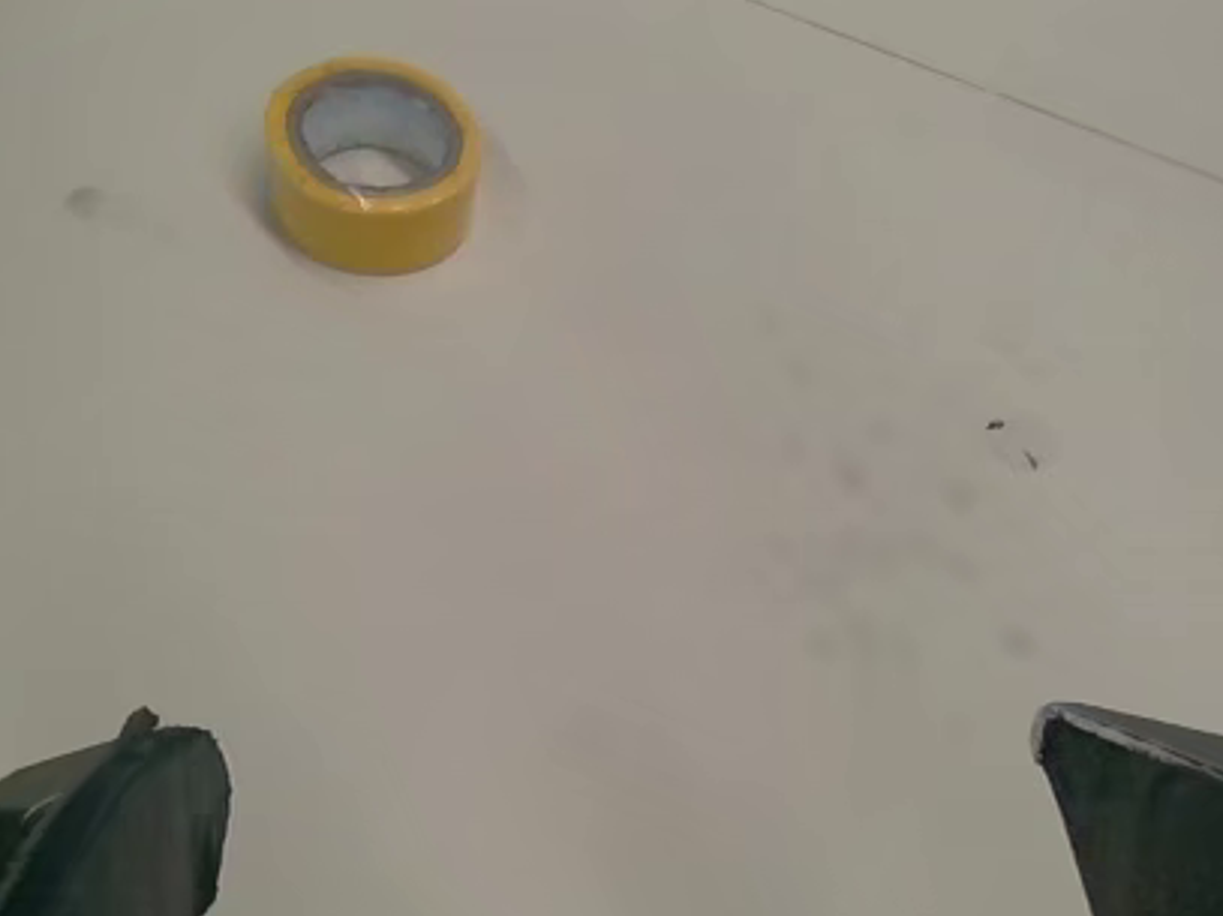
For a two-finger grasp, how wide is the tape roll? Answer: 4.3 cm
